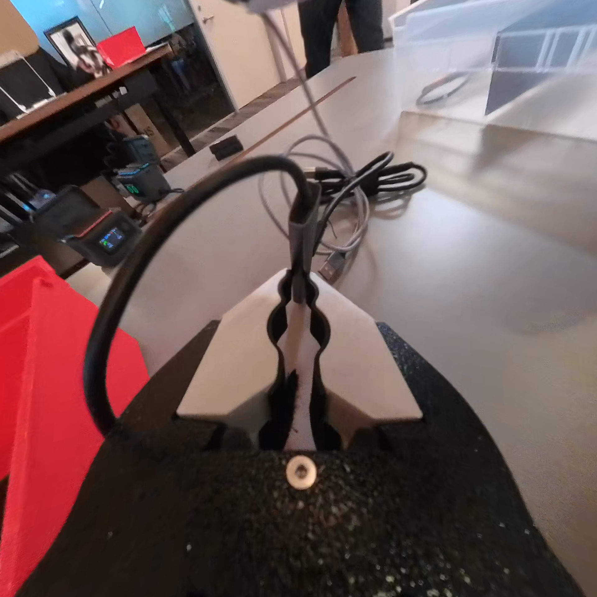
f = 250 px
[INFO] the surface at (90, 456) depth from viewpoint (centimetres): 10.1
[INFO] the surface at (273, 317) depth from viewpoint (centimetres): 9.8
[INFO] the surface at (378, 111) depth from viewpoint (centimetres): 40.5
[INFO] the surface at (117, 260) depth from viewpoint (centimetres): 35.4
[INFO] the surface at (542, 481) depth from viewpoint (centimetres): 11.2
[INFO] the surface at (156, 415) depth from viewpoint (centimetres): 6.3
